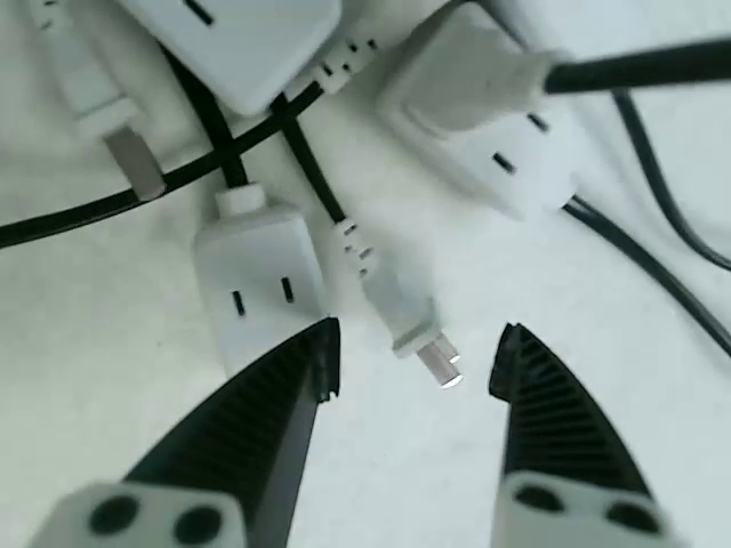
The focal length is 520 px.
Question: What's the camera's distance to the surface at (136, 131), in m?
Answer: 0.132 m

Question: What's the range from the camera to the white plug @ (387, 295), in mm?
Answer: 153 mm

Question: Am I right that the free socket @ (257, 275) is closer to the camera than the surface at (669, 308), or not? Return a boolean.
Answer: True

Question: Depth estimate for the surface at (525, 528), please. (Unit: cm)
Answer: 7.0 cm

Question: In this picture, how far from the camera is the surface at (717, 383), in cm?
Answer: 19.9 cm

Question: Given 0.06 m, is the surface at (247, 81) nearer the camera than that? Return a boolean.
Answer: False

